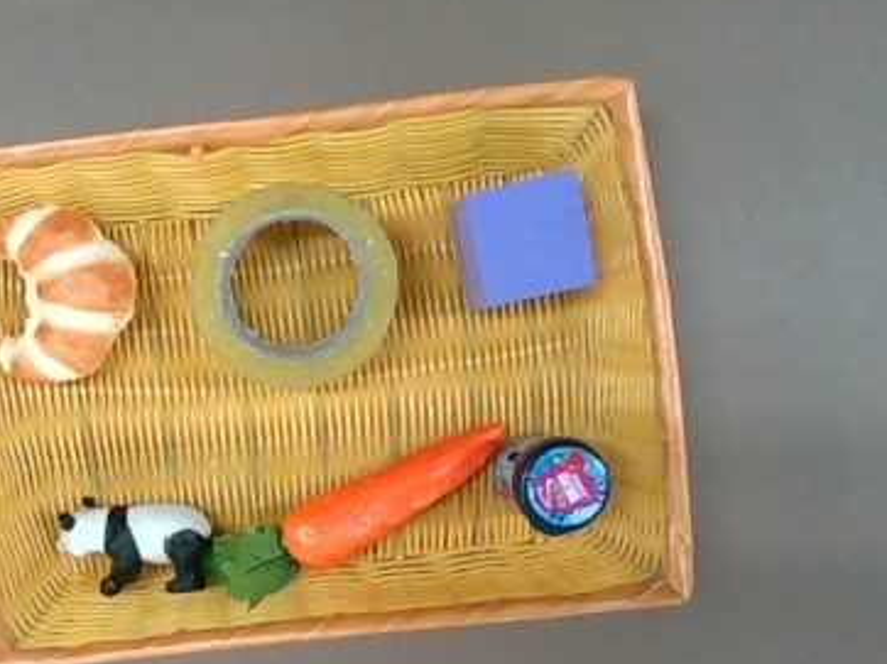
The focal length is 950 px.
Which one is physically more compact, the tape or the basket at [165, 425]?
tape
Please state how far the tape at [273, 363] has to travel left/right, up/down and forward/back, in directions relative to the camera, to get to the croissant at [77, 275]. Measure in mm. Count right and up and forward as positive.
-108, 48, -10
Which vertical direction in the frame gets the basket at [165, 425] over to the croissant?
up
